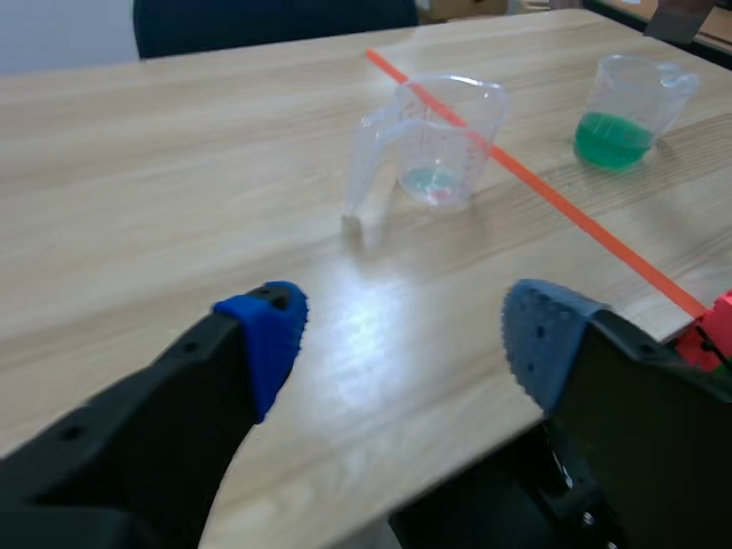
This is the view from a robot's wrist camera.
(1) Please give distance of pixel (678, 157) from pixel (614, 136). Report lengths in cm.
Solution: 11.5 cm
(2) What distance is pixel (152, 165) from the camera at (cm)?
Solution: 42.0 cm
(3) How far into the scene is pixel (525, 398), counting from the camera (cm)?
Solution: 28.7 cm
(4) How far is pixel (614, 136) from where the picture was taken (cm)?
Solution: 45.7 cm
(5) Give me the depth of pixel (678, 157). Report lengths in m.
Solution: 0.509 m
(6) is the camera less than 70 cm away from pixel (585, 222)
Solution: yes
